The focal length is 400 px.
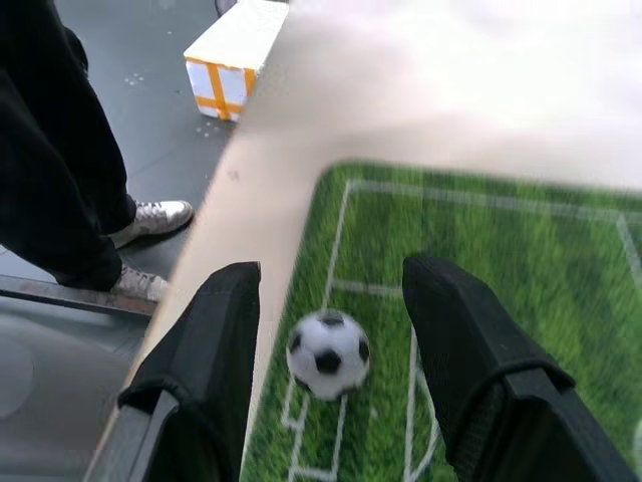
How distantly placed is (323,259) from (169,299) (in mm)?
57

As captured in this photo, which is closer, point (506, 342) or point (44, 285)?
point (506, 342)

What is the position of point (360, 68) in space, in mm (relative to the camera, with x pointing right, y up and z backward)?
(25, 95, -220)

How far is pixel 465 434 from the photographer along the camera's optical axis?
0.066 m

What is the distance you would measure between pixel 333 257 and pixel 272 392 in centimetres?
5.1

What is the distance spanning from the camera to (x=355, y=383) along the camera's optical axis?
0.349 ft

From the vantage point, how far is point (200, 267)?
5.79 inches

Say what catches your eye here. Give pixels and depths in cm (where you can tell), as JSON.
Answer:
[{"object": "white box", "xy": [236, 45]}, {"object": "ball", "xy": [328, 353], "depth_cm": 10.1}]

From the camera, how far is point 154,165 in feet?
2.974

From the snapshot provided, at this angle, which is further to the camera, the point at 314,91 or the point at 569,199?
the point at 314,91

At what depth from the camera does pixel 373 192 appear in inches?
6.37

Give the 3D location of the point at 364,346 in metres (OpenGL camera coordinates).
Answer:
(0.013, -0.029, -0.107)

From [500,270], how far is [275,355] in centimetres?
8.3

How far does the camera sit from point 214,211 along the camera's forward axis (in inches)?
6.40

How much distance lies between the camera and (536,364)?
0.198ft

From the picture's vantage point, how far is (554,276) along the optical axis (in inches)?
5.37

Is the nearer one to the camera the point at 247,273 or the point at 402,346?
the point at 247,273

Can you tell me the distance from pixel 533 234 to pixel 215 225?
12.2cm
